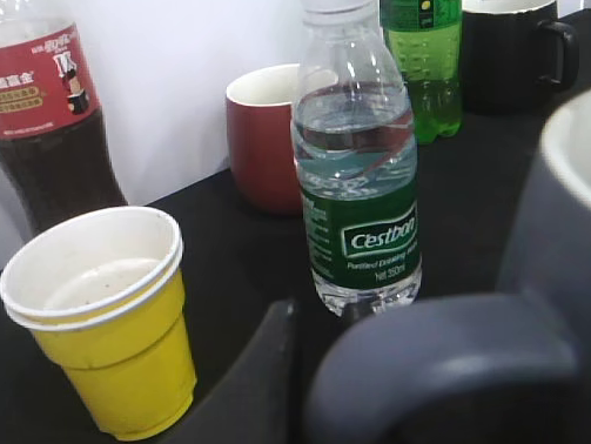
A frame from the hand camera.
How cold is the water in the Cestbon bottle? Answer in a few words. Can't tell from the photo
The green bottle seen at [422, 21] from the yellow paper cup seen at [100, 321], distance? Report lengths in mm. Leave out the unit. 309
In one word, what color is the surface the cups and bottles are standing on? Black
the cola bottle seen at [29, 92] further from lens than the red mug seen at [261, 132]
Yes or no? no
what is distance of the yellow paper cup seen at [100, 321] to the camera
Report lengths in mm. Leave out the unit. 212
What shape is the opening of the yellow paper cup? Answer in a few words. Round
